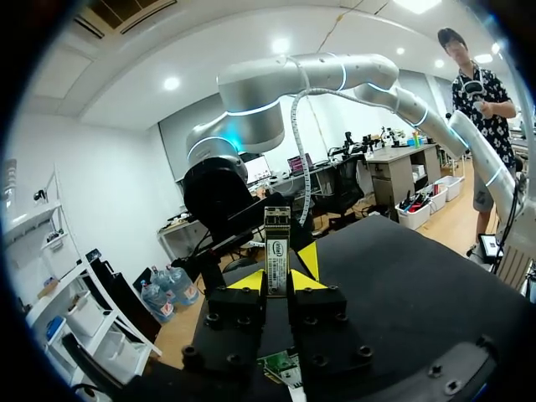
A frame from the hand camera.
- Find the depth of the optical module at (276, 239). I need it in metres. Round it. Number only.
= 0.11
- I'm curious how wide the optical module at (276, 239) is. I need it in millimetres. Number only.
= 14
